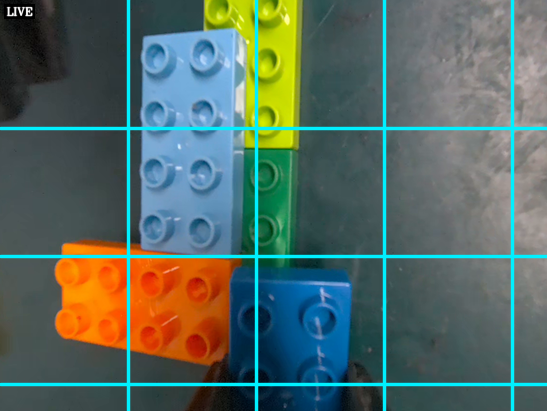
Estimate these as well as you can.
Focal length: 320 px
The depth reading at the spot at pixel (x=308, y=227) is 11 centimeters.
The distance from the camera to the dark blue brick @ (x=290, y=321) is 8 centimeters.
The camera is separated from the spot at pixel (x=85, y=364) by 14 centimeters.
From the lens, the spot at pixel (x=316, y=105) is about 11 centimeters away.
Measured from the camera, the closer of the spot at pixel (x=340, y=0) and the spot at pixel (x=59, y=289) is the spot at pixel (x=340, y=0).
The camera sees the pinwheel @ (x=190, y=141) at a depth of 9 centimeters.
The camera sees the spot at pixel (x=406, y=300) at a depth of 10 centimeters.
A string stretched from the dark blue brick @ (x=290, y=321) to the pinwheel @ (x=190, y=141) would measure 5 centimeters.
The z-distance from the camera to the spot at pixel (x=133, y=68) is 13 centimeters.
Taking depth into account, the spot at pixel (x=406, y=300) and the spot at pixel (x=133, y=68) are 13 centimeters apart.
